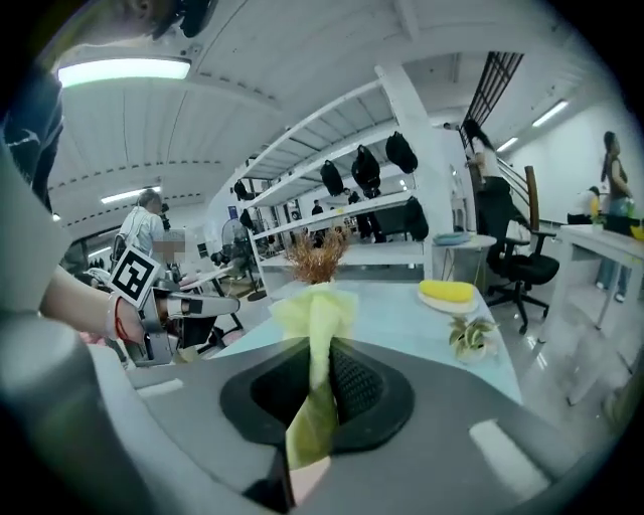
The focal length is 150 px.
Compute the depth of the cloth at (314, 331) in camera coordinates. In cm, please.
Approximately 9.5 cm

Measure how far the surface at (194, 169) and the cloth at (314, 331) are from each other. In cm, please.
Approximately 397.0 cm

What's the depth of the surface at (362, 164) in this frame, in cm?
Approximately 85.6 cm

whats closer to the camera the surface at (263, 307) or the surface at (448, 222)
The surface at (448, 222)

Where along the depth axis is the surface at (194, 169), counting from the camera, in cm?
Approximately 234.7 cm

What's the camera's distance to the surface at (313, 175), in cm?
Approximately 135.6 cm

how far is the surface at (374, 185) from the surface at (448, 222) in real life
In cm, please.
Approximately 71.3 cm

